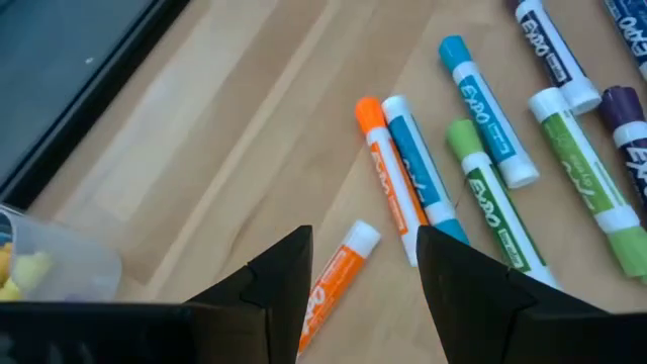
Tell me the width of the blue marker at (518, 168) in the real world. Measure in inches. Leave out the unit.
0.7
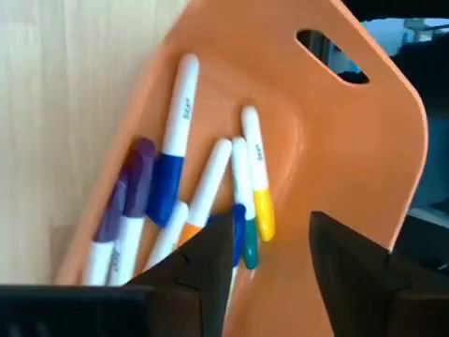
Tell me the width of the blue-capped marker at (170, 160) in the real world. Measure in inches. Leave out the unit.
0.5
